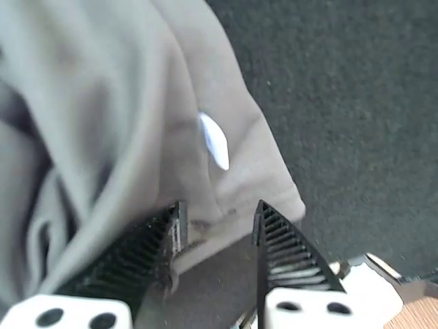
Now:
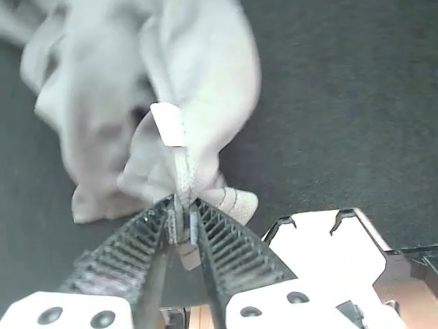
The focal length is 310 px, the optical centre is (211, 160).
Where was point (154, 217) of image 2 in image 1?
on the gripper
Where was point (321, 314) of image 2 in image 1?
on the gripper
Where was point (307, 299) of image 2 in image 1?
on the gripper
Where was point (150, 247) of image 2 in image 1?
on the gripper
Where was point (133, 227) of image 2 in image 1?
on the gripper
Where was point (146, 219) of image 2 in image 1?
on the gripper
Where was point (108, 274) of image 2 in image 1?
on the gripper
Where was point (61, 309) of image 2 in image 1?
on the gripper
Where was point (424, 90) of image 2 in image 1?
out of view
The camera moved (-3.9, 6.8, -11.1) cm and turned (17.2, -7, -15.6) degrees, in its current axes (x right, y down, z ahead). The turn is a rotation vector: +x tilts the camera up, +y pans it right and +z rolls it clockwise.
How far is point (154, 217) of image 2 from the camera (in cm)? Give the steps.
In image 1: it moves with the camera, so can't triangulate
Depth by eye ≈ 11.5 cm
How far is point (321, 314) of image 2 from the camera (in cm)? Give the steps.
In image 1: it moves with the camera, so can't triangulate
Depth by eye ≈ 7.2 cm
